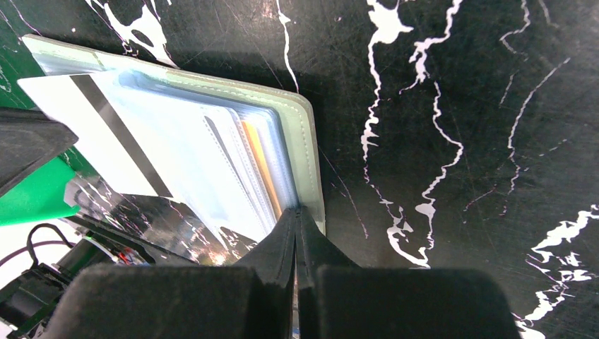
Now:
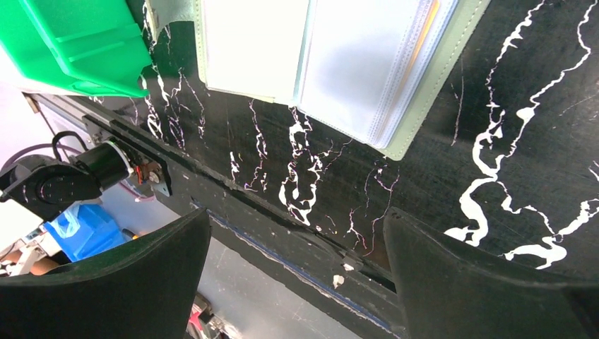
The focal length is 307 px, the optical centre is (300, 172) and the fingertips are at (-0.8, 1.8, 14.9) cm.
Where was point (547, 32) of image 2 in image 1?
[402, 129]
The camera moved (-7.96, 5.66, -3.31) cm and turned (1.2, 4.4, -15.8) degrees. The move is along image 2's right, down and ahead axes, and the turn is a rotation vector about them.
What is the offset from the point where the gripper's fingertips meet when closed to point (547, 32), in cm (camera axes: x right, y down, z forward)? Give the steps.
In image 1: (402, 129)
Lens distortion: small
Corrected for the turn = (402, 129) rotated by (-1.2, -4.4, 15.8) degrees = (383, 162)
Disparity in x = 383 - 547 = -164 px
Pixels from centre = 383 - 300 = 83 px
Depth = (focal length × move right - pixels from centre × move ahead) / disparity = (307 × (-7.96) - 83 × (-3.31)) / (-164) = (-2443.72 - (-274.73)) / (-164) = -2168.99 / (-164) = 13.2 cm
Right of the camera ≈ 10.8 cm
Down from the camera ≈ -6.1 cm
From the fingertips = (right, down, depth) - fingertips = (10.8, -6.1, 13.2) - (-0.8, 1.8, 14.9) = (11.6, -7.9, -1.7) cm
Between the fingers? no
